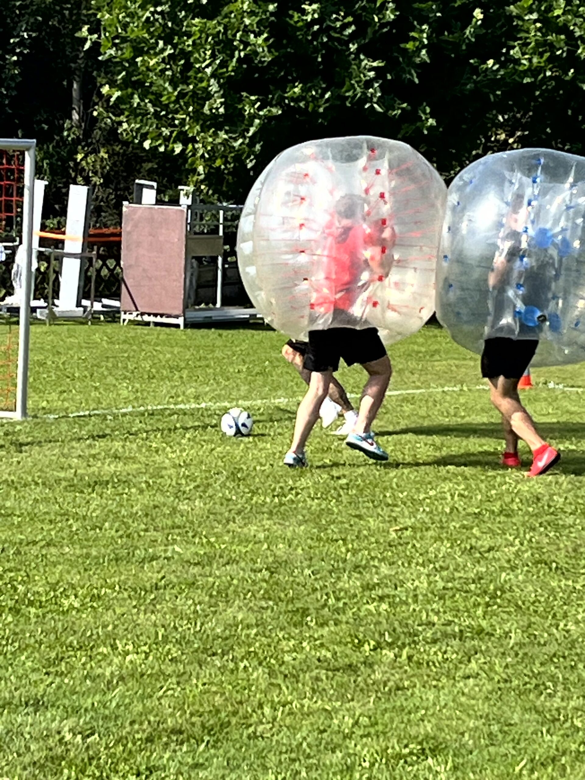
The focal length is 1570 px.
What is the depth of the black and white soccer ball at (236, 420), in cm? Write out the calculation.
Edges: (220, 422), (253, 422)
Actual size ≈ 25.2 cm
Apparent size = 253 - 220 = 33 px
Depth = focal length * actual size / apparent size = 1570 * 25.2 / 33 = 1198.9 cm
